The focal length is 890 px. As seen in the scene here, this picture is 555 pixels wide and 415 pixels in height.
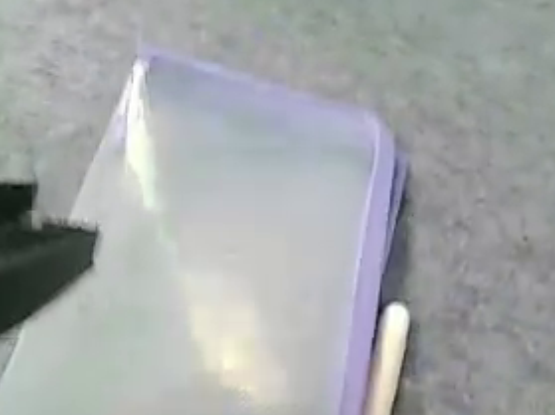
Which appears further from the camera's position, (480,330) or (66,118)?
(66,118)

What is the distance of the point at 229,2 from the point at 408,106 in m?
0.133

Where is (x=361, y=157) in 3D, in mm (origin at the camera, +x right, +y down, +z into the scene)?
(38, -23, 412)

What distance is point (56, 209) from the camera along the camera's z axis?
0.404 metres

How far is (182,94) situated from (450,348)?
0.192 m

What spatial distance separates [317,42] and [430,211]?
0.138m

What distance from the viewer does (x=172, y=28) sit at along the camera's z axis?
1.641ft

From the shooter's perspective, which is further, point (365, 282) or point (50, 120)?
point (50, 120)

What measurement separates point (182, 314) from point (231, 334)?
0.074 ft

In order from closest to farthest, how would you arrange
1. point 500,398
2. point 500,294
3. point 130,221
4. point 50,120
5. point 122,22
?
point 500,398, point 500,294, point 130,221, point 50,120, point 122,22

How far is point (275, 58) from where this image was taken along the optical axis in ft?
1.559

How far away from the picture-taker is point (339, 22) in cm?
49.5

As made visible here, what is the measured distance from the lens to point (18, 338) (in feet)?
1.164

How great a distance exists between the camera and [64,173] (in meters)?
0.421

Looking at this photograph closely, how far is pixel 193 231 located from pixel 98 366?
7.4 centimetres

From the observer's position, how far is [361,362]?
326mm

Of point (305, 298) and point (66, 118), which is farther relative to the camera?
point (66, 118)

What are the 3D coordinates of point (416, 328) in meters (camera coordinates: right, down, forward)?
(0.054, 0.047, 0.344)

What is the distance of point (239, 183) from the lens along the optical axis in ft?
1.330

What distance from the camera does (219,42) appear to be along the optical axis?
488 mm

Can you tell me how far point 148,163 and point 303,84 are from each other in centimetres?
9.3

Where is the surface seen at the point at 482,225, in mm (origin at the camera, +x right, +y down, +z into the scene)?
(88, 7, 380)

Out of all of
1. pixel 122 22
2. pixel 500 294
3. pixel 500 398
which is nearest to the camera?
pixel 500 398
